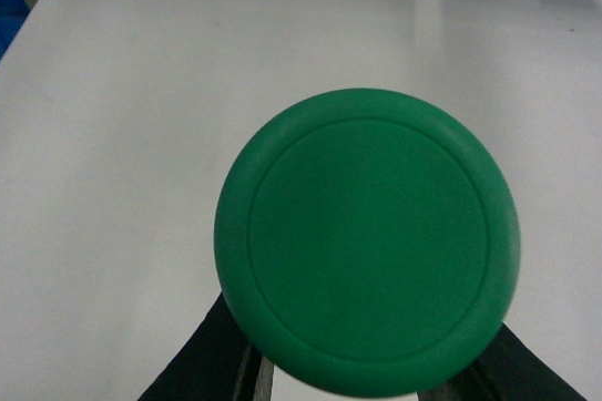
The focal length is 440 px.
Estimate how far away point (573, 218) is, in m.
0.302
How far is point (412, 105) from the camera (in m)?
0.065
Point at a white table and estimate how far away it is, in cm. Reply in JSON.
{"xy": [101, 145], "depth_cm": 31.4}
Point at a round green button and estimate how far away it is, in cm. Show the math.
Location: (365, 240)
Opposite edges: (214, 243), (519, 243)
Size in pixels = 519 − 214 = 305 px
True size ≈ 4.3 cm
Depth = focal length × true size ÷ size in pixels = 440 × 4.3 ÷ 305 = 6.2 cm
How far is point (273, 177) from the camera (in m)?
0.063
